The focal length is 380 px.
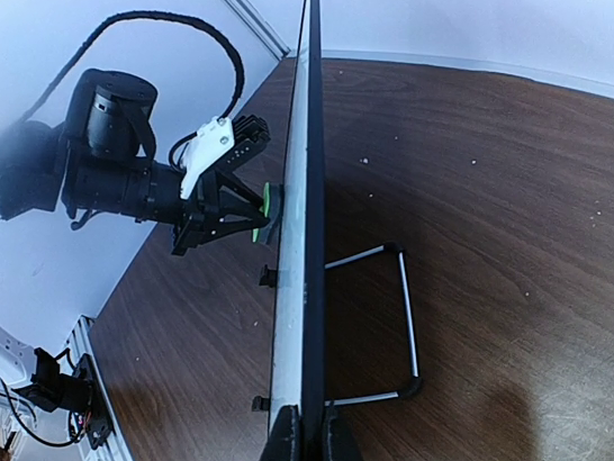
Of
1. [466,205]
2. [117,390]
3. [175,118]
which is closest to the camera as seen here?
[466,205]

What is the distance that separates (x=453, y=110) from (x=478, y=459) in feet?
1.233

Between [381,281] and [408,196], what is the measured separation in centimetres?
10.0

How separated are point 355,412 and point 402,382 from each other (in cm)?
5.2

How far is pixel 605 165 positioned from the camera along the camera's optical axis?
11.25 inches

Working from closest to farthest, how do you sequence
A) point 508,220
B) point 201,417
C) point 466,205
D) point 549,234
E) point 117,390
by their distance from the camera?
point 549,234
point 508,220
point 466,205
point 201,417
point 117,390

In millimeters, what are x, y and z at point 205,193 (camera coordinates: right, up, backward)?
(-95, 34, -346)

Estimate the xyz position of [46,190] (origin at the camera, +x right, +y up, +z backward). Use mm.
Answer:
(-224, 33, -274)

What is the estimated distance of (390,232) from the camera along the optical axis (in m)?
0.399

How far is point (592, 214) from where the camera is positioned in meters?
0.278

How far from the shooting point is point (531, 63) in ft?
1.224

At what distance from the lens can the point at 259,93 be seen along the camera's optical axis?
0.722 m

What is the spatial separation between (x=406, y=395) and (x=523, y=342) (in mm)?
111

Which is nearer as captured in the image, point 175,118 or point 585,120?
point 585,120

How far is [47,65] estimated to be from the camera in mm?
519

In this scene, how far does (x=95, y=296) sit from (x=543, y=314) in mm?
816

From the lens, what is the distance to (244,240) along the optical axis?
529mm

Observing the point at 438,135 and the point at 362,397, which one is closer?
the point at 362,397

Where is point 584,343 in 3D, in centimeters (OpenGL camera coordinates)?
(22.1, -9.1, -24.0)

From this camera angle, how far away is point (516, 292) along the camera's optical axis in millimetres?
294

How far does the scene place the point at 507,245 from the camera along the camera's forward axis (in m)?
0.317

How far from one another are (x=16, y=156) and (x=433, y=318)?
0.400 m
